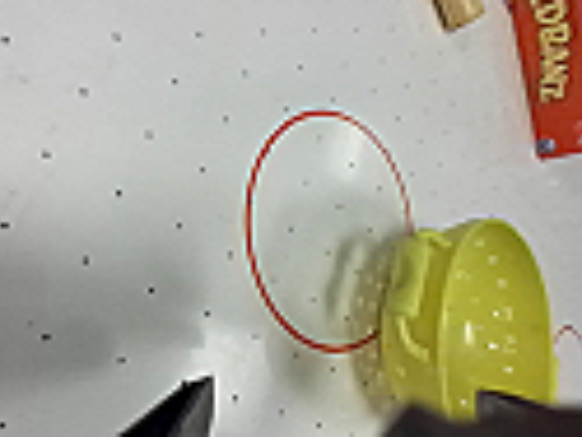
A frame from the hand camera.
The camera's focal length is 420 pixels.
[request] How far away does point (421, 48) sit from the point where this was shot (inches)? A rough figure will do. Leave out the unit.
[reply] 12
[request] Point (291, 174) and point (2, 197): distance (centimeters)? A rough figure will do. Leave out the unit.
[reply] 12
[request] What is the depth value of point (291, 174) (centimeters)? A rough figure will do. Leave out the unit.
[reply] 20
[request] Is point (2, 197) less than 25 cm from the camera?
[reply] Yes.
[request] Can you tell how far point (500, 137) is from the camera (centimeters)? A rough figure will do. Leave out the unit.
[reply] 37
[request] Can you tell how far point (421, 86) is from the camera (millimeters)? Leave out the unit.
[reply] 292
